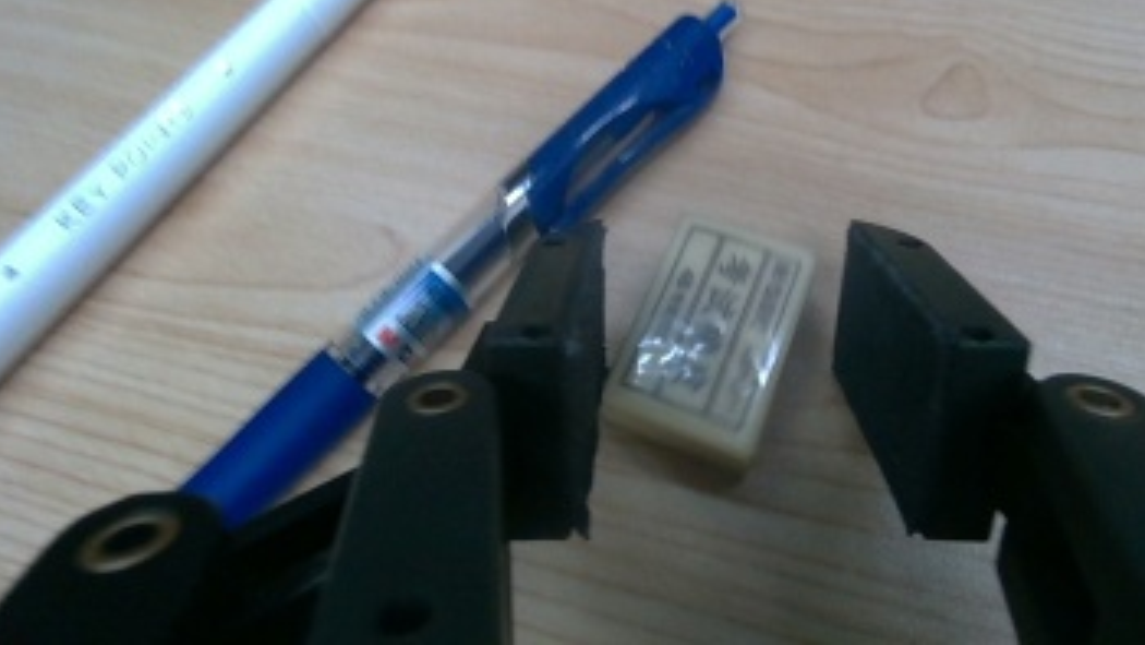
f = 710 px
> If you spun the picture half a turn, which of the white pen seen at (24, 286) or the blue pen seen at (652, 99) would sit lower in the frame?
the blue pen
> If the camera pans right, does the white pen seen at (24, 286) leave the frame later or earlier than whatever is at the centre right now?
earlier
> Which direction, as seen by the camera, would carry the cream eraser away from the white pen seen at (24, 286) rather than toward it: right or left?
right
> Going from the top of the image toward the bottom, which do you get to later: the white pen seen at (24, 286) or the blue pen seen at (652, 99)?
the white pen
